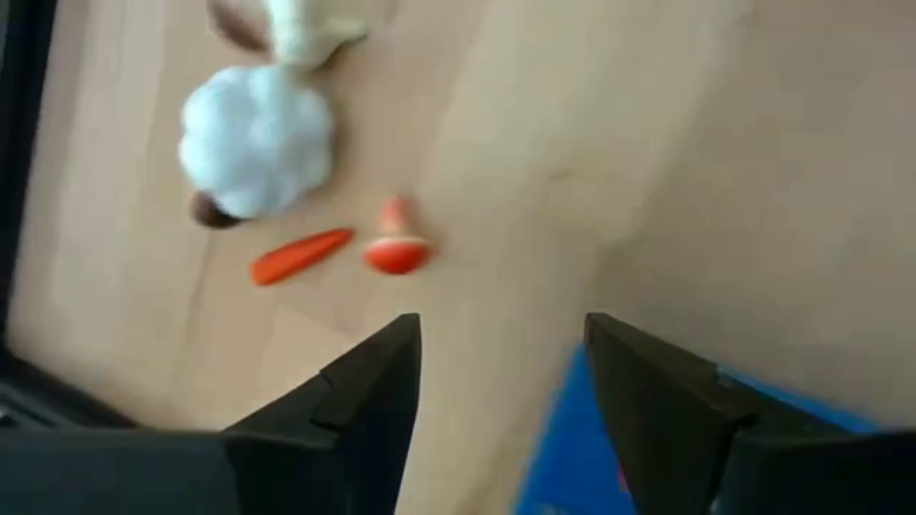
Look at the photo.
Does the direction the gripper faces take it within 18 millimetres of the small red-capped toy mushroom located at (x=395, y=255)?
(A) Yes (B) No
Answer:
(B)
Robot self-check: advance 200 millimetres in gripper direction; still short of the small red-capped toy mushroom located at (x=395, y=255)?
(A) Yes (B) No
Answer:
(B)
